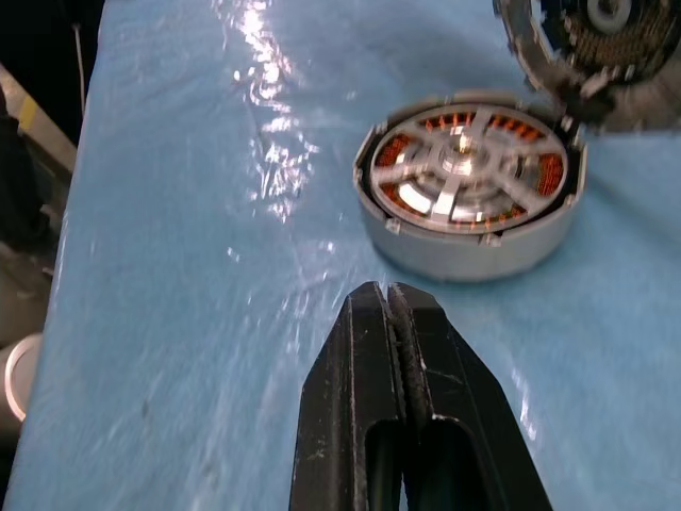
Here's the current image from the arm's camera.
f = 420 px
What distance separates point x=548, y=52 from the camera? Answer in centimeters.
17.9 cm
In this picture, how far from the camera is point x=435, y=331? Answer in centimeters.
7.3 cm
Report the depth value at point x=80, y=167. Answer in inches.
11.4 in
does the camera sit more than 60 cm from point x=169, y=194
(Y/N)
N
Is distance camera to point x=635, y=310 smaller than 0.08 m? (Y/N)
N
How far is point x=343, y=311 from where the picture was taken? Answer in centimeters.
8.5 cm
